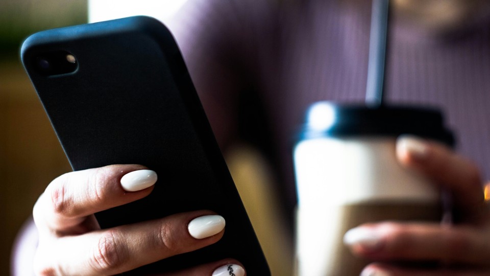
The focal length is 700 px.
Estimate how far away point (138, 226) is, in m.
0.39
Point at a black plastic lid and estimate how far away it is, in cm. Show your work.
Pixel: (375, 122)
Edge pixels: (306, 119), (451, 133)
Size in pixels = sqrt((451 - 306)^2 + (133 - 119)^2) = 146 px
Real size ≈ 8.1 cm
Distance = focal length * real size / size in pixels = 700 * 8.1 / 146 = 38.8 cm
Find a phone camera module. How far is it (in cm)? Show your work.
Pixel: (55, 63)
Edge pixels: (34, 63), (77, 63)
Size in pixels = 77 - 34 = 43 px
Real size ≈ 2.2 cm
Distance = focal length * real size / size in pixels = 700 * 2.2 / 43 = 35.8 cm
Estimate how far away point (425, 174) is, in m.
0.39
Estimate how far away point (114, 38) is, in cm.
33.2
